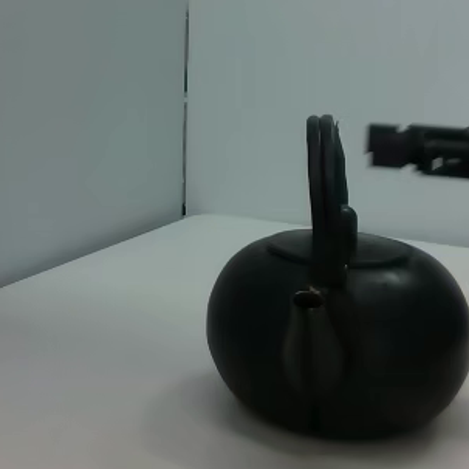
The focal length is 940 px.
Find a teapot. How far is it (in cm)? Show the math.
Position in the image: (341, 327)
Edge pixels: (223, 381), (404, 243)
Apparent span = √((404 − 223)² + (381 − 243)²) = 228 px
True span ≈ 11.5 cm
Depth = focal length × true span ÷ apparent span = 940 × 11.5 ÷ 228 = 47.4 cm
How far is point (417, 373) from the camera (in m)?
0.439
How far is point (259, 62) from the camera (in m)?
0.925
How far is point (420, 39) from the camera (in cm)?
85.2
